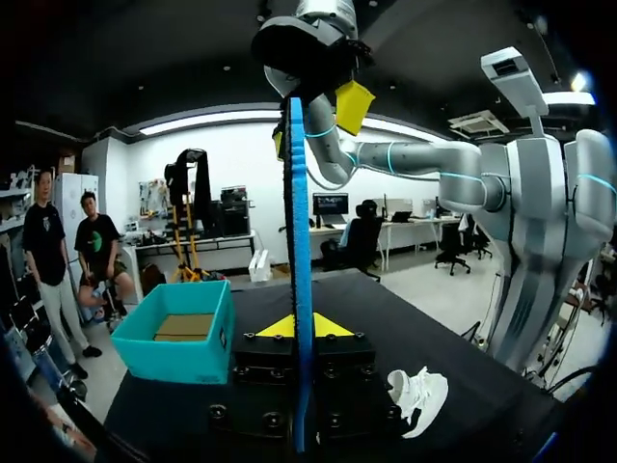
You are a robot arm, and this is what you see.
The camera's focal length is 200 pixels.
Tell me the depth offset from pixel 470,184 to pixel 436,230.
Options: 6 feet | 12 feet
12 feet
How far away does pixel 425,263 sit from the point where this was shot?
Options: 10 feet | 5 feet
10 feet
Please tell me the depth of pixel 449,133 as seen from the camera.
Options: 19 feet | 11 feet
11 feet
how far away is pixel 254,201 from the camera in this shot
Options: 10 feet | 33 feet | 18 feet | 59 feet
10 feet
